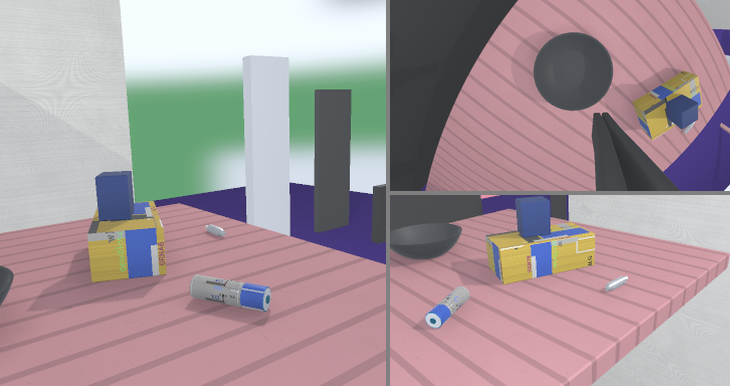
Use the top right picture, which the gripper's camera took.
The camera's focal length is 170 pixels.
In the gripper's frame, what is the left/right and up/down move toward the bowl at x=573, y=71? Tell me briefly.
Just 0.5 cm to the left and 0.9 cm up.
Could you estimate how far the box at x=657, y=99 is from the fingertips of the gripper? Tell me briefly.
approx 22.6 cm
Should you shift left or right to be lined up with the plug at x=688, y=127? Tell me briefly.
Pretty sure it's right.
